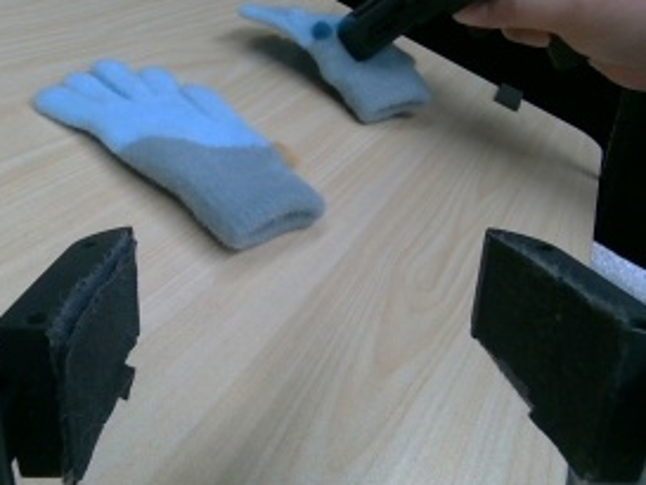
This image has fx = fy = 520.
Compute the depth of the spot at (199, 424) in camera coordinates. Give it in centimetres. Format: JSON
Answer:
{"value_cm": 14.4}
For this image, determine the depth of the spot at (561, 8). Give it in centimetres. Format: JSON
Answer:
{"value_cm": 28.6}
Give the depth of the spot at (431, 13) relative to the camera. Give it in centimetres. Format: JSON
Answer:
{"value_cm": 29.3}
What distance is the spot at (39, 50) from the camera at, in centimetres? Format: JSON
Answer:
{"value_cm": 24.7}
How far is the spot at (24, 157) from me, looking through this camera, in centimetres? Format: JSON
Answer:
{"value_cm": 19.1}
the depth at the spot at (249, 427), in centimetres? Format: JSON
Answer:
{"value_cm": 15.0}
Does the spot at (450, 53) fall at a range of less than 79 cm from the camera? Format: JSON
Answer:
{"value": true}
